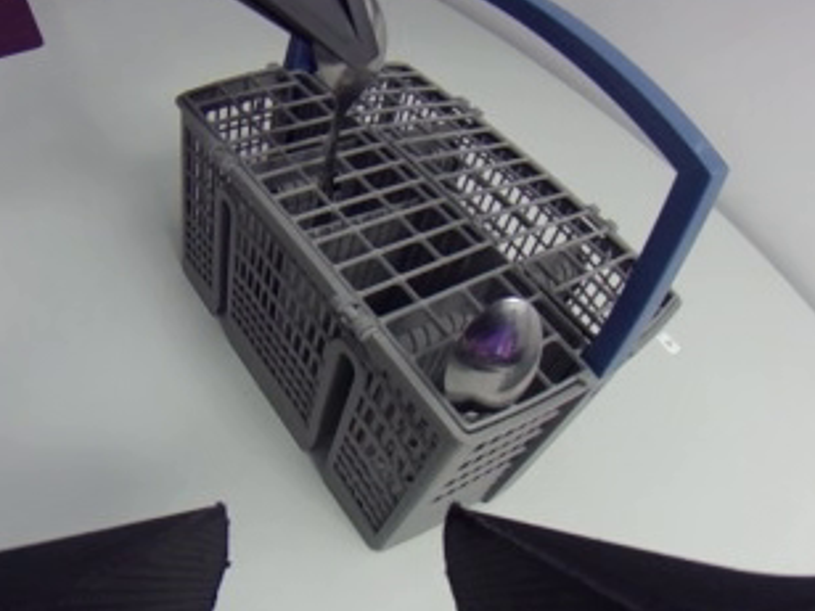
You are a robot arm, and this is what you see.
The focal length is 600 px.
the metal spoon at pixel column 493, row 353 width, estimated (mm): 26
